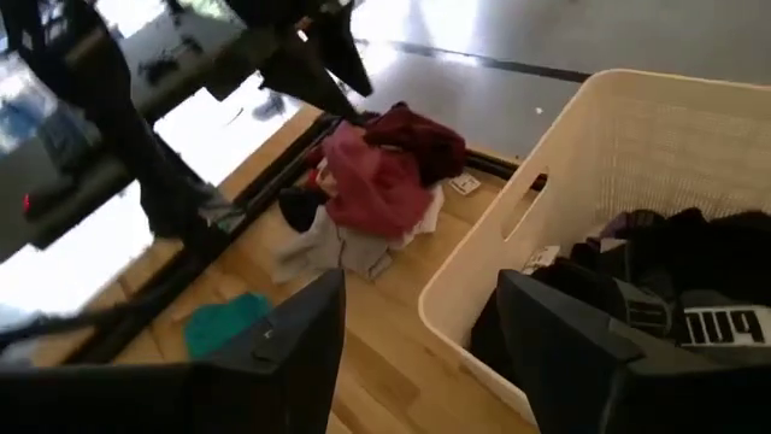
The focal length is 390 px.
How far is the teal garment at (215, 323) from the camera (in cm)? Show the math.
Physical span ≈ 13.6 cm
Edge pixels: (186, 344), (257, 294)
Span in pixels = √((257 − 186)² + (344 − 294)²) = 87 px
Depth = focal length × physical span / span in pixels = 390 × 13.6 / 87 = 61.0 cm
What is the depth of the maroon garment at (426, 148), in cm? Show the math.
Physical span ≈ 15.9 cm
Edge pixels: (383, 115), (459, 174)
Span in pixels = √((459 − 383)² + (174 − 115)²) = 96 px
Depth = focal length × physical span / span in pixels = 390 × 15.9 / 96 = 64.6 cm
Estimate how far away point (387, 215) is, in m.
0.542
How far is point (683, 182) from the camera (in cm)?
38.5
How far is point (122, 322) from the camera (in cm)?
67.0
